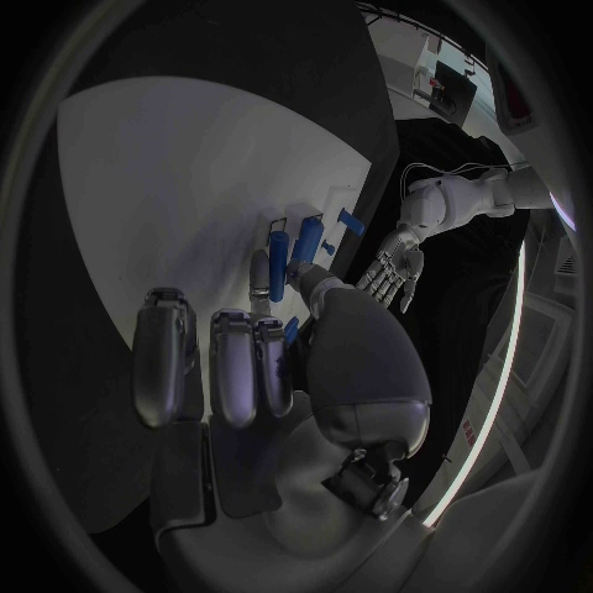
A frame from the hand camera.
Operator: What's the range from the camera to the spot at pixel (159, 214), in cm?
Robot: 7.1 cm
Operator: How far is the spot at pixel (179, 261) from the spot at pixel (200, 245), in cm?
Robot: 1.7 cm
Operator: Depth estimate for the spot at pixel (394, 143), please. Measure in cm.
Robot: 37.8 cm
